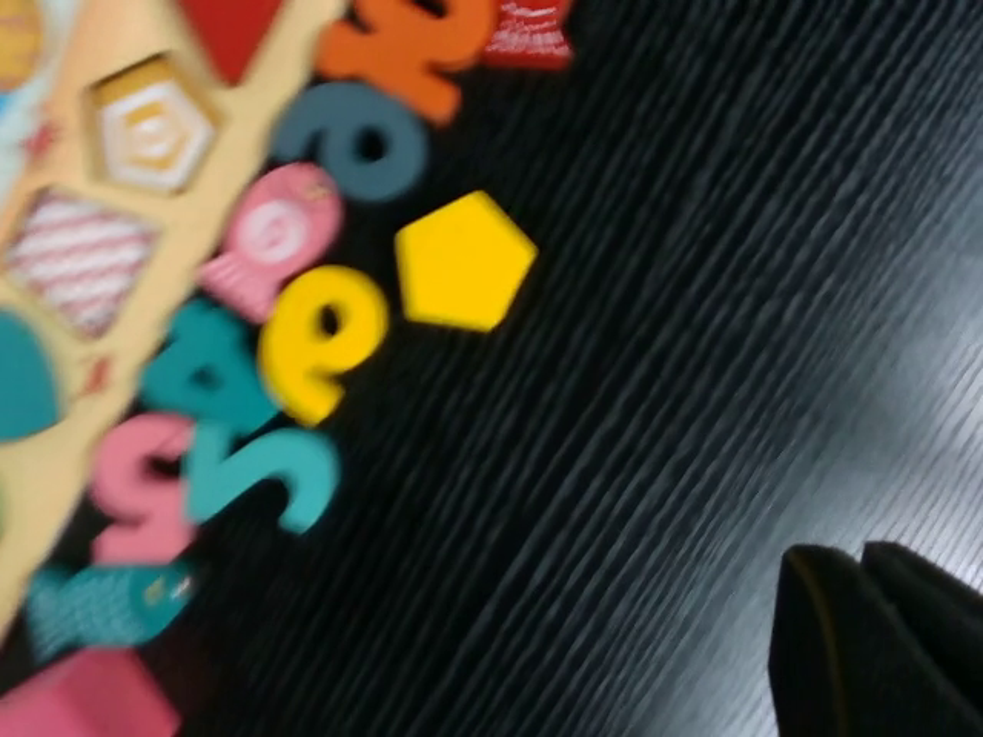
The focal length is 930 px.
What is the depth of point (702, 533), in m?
0.26
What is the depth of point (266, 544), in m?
0.26
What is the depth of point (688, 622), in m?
0.26
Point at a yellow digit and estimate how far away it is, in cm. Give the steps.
Location: (320, 340)
Endpoints: (275, 396), (362, 274)
Size in pixels = √((362 - 275)² + (396 - 274)²) = 150 px
Actual size ≈ 4.0 cm
Distance = focal length · actual size / size in pixels = 930 · 4.0 / 150 = 24.8 cm
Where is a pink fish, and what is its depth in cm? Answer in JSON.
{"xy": [269, 237], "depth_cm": 24.6}
